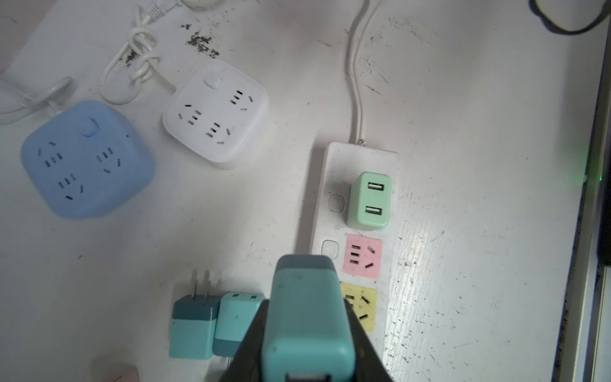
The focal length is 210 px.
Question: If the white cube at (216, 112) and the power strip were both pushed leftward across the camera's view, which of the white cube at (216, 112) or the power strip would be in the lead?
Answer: The white cube.

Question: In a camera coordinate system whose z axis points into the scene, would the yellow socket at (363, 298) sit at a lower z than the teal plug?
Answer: No.

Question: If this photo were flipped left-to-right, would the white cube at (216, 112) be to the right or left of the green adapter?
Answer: Right.

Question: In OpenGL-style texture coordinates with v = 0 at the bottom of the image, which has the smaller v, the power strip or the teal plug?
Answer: The teal plug.

